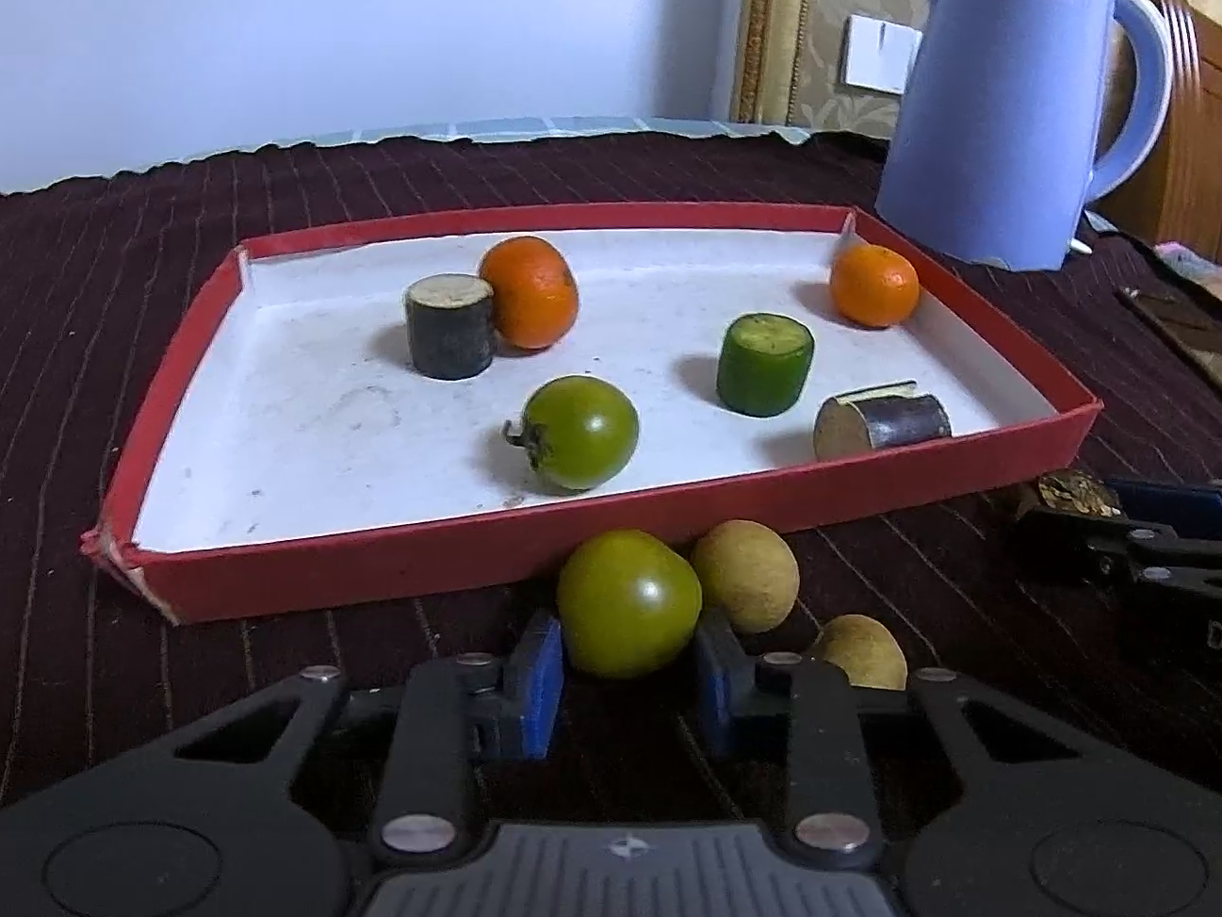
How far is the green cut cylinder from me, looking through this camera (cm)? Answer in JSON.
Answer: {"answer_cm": 23.5}
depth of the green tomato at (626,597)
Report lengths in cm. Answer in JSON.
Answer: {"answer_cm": 13.9}
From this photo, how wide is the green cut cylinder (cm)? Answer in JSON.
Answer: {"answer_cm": 3.1}
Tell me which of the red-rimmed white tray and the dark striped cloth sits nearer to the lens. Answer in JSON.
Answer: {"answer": "red-rimmed white tray"}
